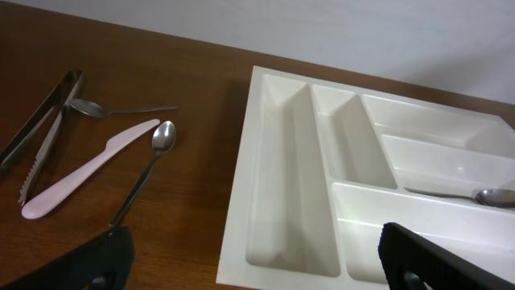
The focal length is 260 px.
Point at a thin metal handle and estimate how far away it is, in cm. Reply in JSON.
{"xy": [146, 174], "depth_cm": 28.2}
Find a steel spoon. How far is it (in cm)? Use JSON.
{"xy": [497, 197], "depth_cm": 34.3}
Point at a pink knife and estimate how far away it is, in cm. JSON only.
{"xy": [49, 198], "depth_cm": 23.4}
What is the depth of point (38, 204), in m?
0.228
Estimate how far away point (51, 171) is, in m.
0.263
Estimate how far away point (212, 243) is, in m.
0.239
